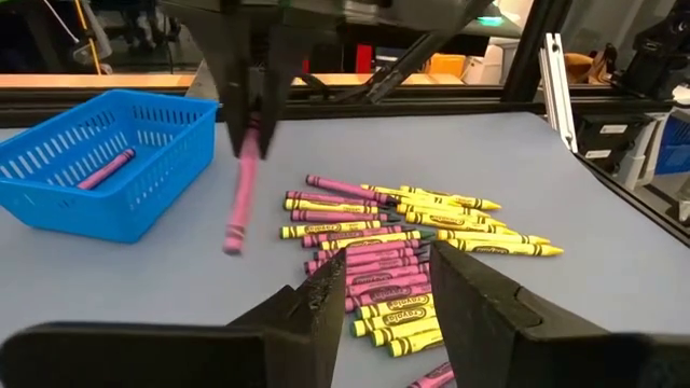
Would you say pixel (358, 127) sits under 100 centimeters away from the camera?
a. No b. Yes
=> b
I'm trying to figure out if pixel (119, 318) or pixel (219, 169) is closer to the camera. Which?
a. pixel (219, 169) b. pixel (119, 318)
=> b
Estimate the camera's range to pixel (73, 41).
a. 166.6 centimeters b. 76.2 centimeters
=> a
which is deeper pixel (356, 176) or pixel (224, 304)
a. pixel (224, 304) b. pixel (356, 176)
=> b
